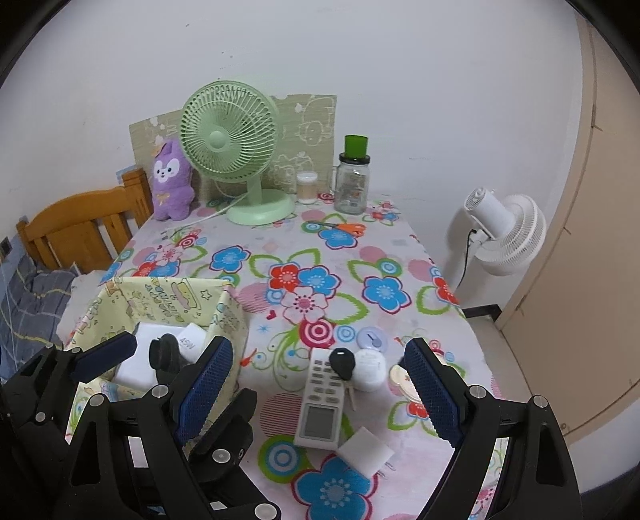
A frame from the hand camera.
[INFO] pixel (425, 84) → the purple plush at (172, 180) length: 716 millimeters
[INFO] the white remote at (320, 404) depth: 233 millimeters
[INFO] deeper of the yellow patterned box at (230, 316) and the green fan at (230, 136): the green fan
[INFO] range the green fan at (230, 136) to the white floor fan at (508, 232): 754 millimeters
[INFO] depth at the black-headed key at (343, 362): 264 millimeters
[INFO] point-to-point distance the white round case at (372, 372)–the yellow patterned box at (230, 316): 170 millimeters
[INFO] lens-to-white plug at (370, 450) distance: 190 millimeters
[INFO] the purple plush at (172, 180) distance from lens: 512 millimeters
